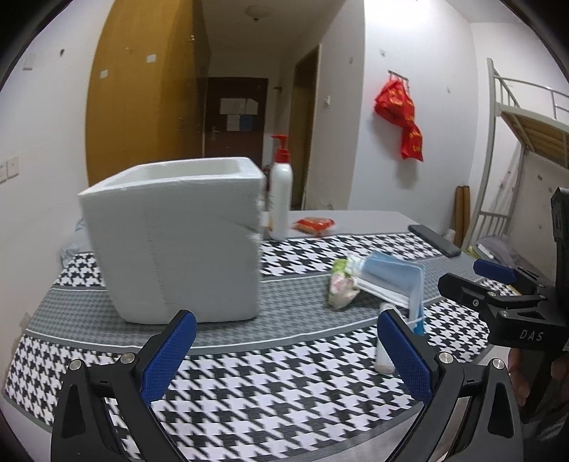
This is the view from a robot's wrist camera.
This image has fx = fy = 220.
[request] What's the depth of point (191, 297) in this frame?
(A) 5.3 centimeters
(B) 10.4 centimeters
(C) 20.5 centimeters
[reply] (C)
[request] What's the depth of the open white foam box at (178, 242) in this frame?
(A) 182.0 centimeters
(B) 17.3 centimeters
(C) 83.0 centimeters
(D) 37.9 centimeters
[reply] (B)
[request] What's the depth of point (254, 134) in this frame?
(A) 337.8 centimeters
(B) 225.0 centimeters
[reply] (A)
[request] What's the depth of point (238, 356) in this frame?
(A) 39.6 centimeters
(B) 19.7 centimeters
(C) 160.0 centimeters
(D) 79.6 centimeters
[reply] (B)
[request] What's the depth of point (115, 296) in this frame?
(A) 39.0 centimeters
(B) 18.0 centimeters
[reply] (B)
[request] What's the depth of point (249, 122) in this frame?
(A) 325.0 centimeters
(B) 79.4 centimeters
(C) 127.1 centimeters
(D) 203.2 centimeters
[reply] (A)
